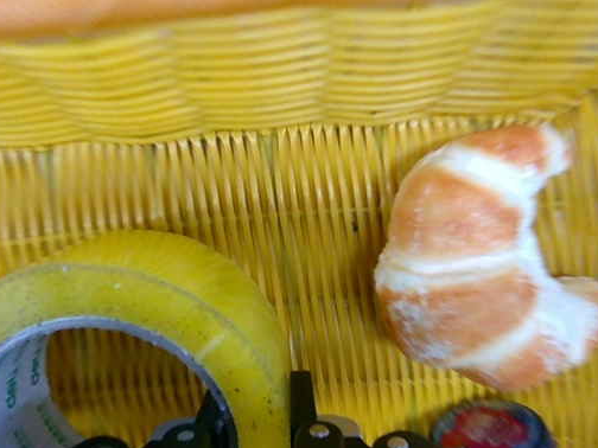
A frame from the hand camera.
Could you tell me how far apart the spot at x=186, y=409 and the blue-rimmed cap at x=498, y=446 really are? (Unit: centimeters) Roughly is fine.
13 cm
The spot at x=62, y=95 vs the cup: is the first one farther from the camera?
I don't see the cup anywhere in the frame.
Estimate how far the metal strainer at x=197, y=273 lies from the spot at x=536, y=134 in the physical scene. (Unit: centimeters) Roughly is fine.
I don't see any metal strainer in this image.
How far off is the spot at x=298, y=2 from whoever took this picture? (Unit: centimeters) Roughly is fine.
12 cm
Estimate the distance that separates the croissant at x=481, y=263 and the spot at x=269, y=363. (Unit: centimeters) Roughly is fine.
7 cm
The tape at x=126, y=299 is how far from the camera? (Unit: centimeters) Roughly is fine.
11 cm
